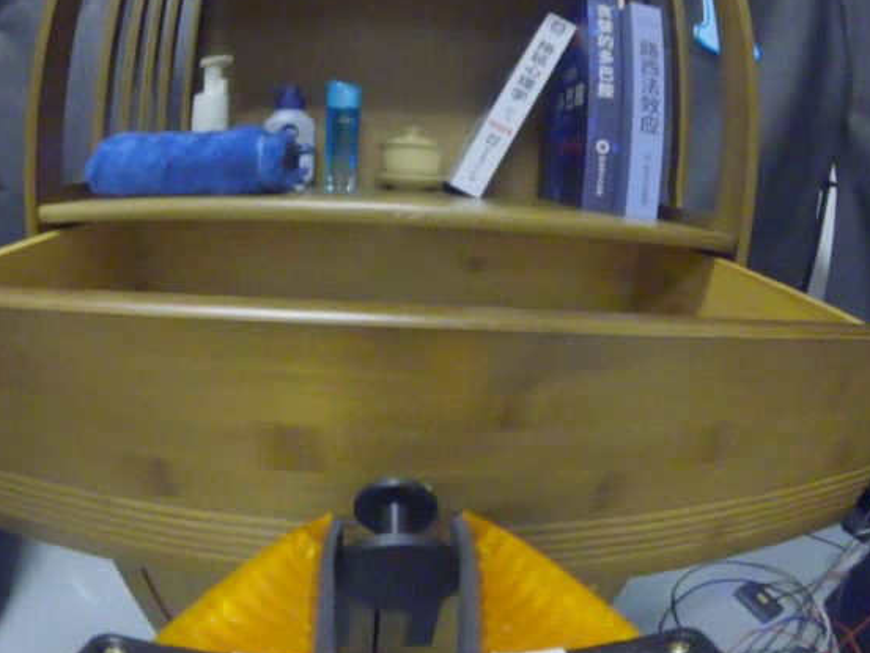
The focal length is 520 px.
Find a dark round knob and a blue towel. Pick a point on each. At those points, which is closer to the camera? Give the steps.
Dark round knob: pixel (397, 501), depth: about 14.4 cm
Blue towel: pixel (243, 159), depth: about 35.9 cm
Comparison: 14.4 < 35.9
Closer to the camera: dark round knob
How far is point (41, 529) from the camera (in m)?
0.158
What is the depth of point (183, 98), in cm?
54.3
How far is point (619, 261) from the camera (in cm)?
44.3
